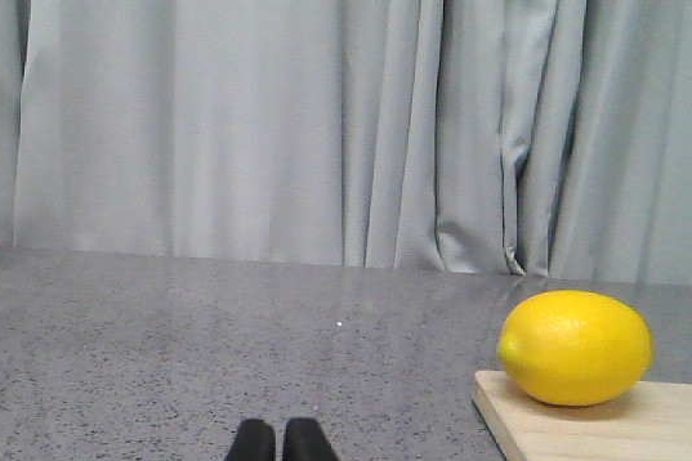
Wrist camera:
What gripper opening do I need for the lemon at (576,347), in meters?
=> 0.080
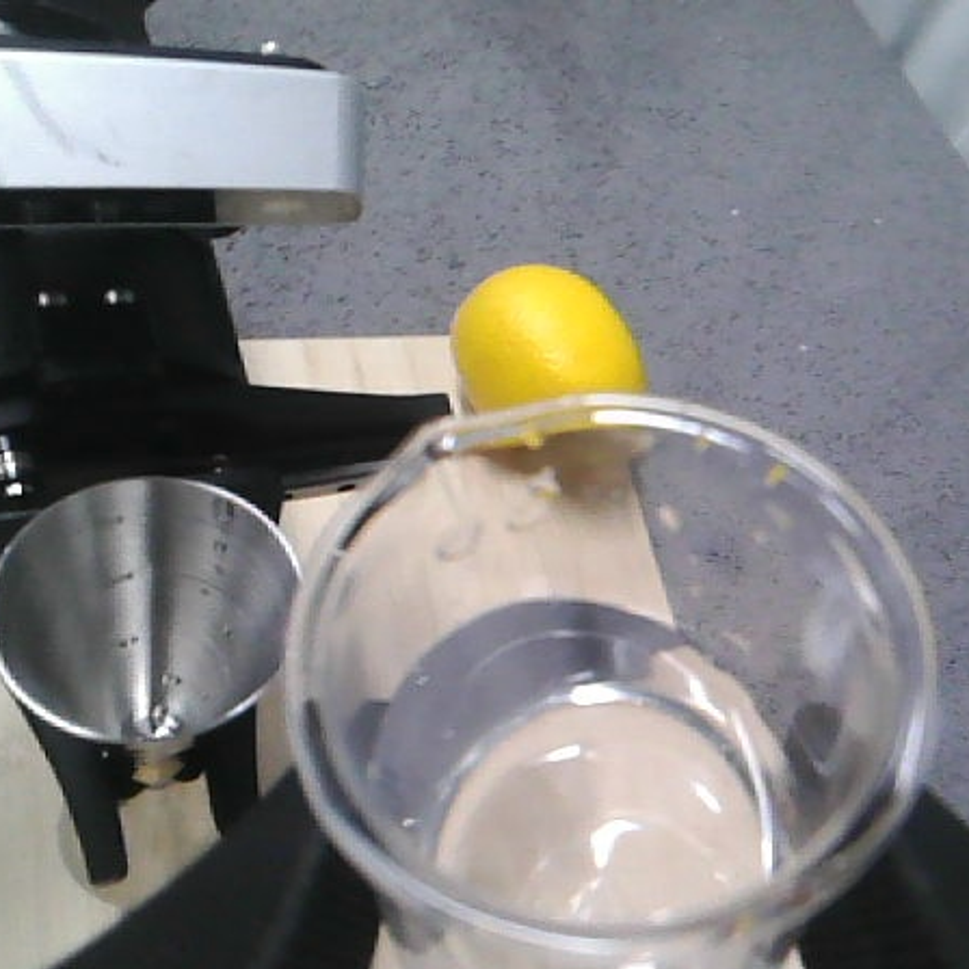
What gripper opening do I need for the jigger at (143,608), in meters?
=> 0.047
